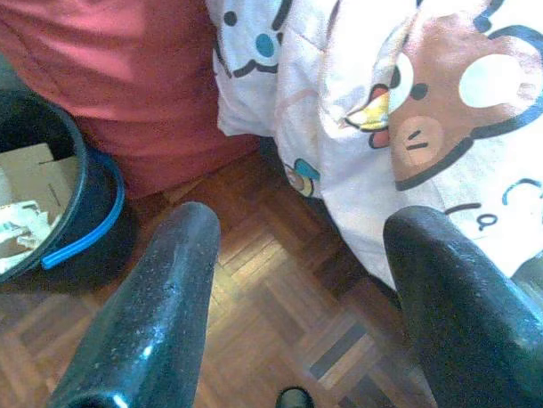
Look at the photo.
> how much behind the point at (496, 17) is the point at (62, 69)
6.3 in
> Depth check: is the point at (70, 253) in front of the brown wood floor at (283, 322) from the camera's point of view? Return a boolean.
true
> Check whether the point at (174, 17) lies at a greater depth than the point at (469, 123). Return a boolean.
true
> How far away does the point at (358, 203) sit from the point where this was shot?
16.3 in
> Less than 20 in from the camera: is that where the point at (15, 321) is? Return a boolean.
false
